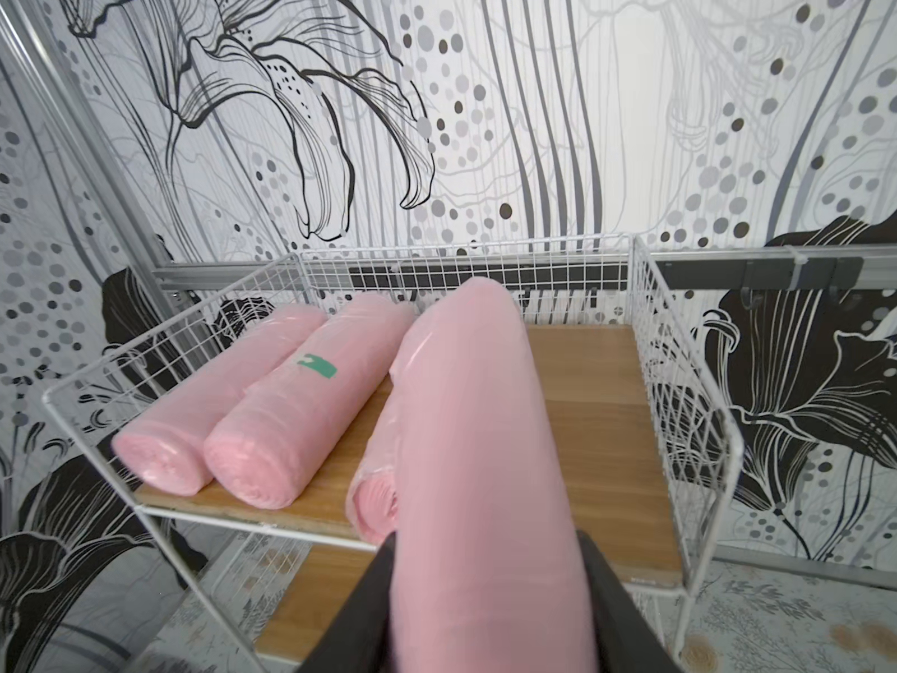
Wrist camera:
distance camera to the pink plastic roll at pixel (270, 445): 174 millimetres
